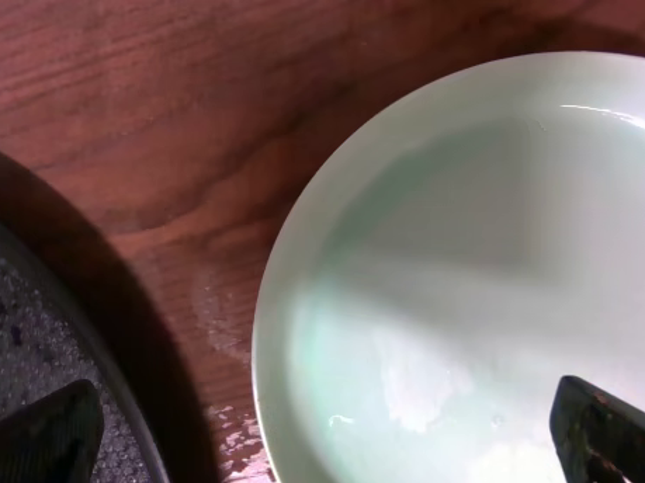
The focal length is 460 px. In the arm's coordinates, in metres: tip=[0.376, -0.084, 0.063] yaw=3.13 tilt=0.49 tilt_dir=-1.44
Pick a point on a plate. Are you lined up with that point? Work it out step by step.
Plate: at (533, 267)
Where the gripper would land: (332, 361)
Error right in the picture: about 0.070 m
Error up in the picture: about 0.034 m
Picture right, in the arm's axes = (cos(yaw), sin(yaw)) = (cos(3.13), sin(3.13)) = (-1.000, 0.012)
Picture up, in the arm's axes = (-sin(yaw), cos(yaw)) = (-0.012, -1.000)
Move = error right * picture right + error up * picture up = 0.070 * (-1.000, 0.012) + 0.034 * (-0.012, -1.000) = (-0.070, -0.033) m
Goal = tip + move = (0.376, -0.084) + (-0.070, -0.033) = (0.306, -0.117) m
Distance to move = sqrt((-0.070)^2 + (-0.033)^2) = 0.077 m
Lined up (within 0.02 m)? 0.077 >= 0.02, so no
